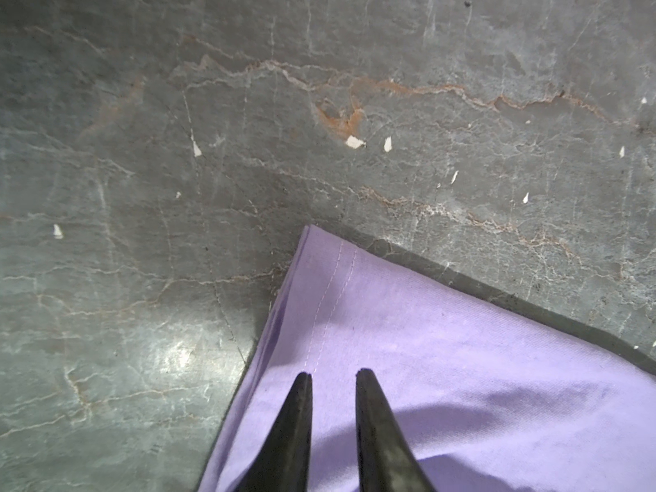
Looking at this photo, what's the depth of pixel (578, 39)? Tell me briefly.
Depth: 11.6 centimeters.

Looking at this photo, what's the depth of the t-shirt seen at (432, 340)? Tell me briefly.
Depth: 12.5 centimeters.

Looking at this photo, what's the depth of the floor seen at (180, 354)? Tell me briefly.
Depth: 11.3 centimeters.

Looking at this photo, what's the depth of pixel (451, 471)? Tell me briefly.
Depth: 14.2 centimeters.

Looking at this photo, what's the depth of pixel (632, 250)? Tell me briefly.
Depth: 14.5 centimeters.

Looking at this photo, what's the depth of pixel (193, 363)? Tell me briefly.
Depth: 11.5 centimeters.

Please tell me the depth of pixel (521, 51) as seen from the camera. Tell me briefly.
About 11.3 centimeters from the camera.

